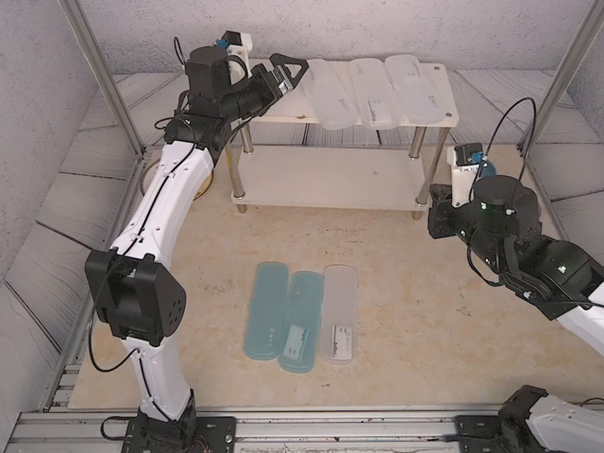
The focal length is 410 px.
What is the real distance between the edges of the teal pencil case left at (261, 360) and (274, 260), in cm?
22.6
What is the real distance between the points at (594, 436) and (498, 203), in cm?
34.8
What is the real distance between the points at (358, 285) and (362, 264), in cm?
6.0
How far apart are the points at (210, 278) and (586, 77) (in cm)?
103.7
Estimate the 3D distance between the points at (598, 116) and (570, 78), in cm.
14.4
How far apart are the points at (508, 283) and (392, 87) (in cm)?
48.1
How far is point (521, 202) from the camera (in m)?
0.473
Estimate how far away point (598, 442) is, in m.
0.531
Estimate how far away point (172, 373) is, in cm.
61.3
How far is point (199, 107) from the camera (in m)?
0.626
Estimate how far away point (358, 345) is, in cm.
85.8
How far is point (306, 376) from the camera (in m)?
0.823
